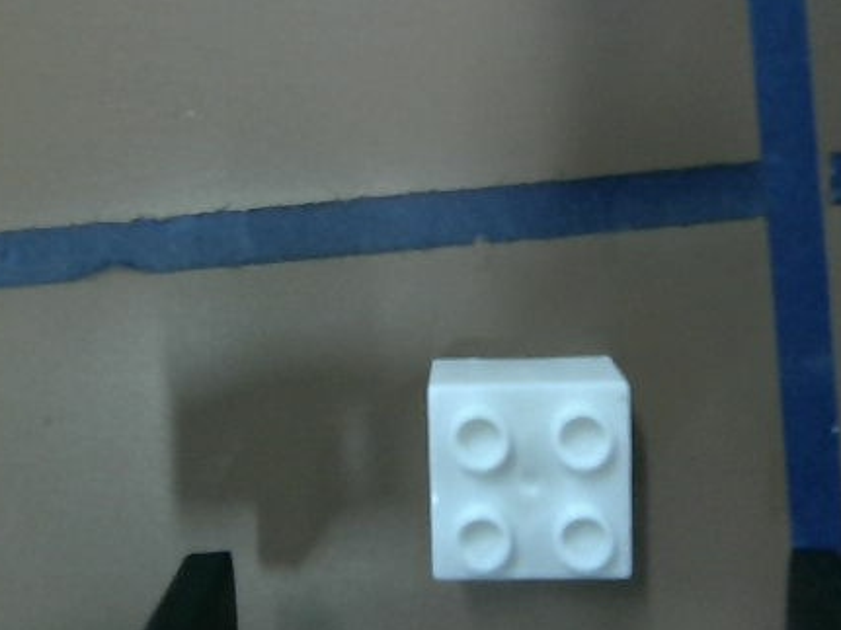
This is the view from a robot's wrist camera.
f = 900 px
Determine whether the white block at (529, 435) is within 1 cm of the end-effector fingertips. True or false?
false
